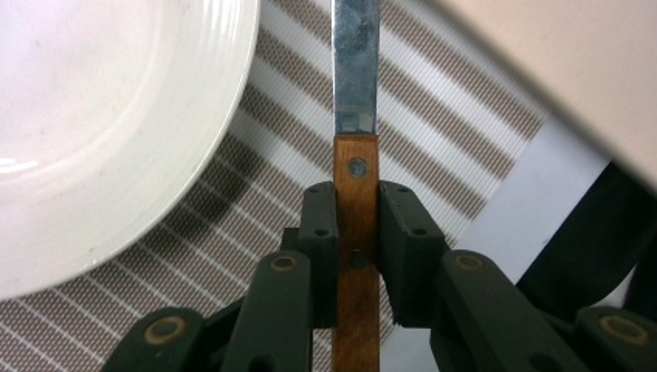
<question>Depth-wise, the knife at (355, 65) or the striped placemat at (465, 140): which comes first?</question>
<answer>the knife</answer>
